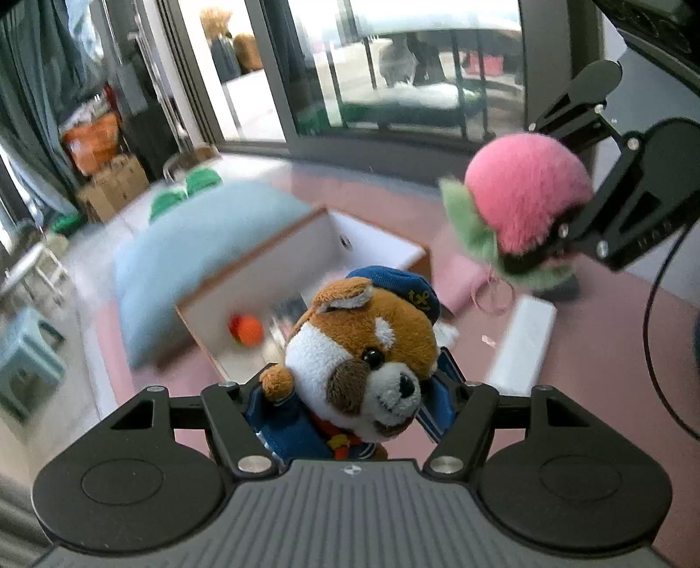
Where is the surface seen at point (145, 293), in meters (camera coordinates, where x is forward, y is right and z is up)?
(0.419, -0.331, 0.004)

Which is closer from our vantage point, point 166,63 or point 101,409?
point 101,409

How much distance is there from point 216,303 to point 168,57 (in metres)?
1.47

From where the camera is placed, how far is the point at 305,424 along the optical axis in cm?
10.5

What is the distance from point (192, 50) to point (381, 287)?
1657 mm

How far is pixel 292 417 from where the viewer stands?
4.16 inches

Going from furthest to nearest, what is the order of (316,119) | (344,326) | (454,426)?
(316,119) → (344,326) → (454,426)

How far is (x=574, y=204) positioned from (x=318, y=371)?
5.25 inches

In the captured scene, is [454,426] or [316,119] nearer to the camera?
[454,426]

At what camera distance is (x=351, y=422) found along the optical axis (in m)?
0.10

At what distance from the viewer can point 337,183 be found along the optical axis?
2.425 feet

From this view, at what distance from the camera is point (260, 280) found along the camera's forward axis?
1.477 ft

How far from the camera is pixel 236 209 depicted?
20.30 inches

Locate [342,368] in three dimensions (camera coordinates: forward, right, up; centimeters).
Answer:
(10.1, -0.6, -2.3)

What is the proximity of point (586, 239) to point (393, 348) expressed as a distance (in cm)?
10.2

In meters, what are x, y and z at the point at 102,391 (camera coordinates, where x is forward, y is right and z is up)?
(0.442, -0.480, -0.174)

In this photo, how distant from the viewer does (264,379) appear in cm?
10.9

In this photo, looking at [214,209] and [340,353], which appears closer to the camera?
[340,353]

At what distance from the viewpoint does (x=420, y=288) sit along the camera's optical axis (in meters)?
0.13

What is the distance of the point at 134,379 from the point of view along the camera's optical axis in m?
0.45

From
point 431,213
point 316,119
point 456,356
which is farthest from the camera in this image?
point 316,119

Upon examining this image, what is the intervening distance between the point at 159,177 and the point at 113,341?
0.96 m
